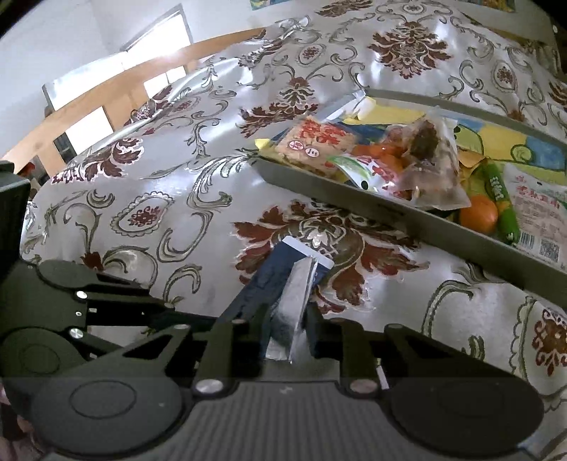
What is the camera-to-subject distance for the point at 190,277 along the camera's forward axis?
209 mm

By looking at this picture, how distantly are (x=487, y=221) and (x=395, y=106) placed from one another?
280 mm

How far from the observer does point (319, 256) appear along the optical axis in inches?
7.67

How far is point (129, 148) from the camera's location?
330 millimetres

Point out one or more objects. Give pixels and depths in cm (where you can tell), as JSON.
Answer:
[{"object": "tray", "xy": [354, 198], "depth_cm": 22.0}, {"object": "narrow silver packet", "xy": [296, 301]}, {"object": "blue packet", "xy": [269, 280], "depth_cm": 17.2}, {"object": "white pack", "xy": [539, 212]}, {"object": "green stick", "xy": [500, 195], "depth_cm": 16.9}, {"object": "wooden rail", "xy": [117, 103], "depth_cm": 45.3}]

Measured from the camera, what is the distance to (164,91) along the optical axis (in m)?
0.450

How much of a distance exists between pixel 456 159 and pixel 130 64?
2382 millimetres

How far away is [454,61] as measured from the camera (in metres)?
0.316

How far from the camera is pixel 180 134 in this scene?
360 millimetres

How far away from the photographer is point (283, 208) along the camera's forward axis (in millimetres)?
267

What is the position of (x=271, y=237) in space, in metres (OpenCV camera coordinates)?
(-0.013, -0.007, 0.219)

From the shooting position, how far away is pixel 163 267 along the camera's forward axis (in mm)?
216

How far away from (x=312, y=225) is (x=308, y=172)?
58mm

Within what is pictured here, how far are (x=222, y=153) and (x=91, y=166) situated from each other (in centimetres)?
20.5

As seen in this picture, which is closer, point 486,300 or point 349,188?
point 486,300

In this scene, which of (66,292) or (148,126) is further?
(148,126)

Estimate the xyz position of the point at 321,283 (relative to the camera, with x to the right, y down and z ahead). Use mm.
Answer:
(25, 27, 183)

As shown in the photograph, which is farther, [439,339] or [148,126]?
[148,126]
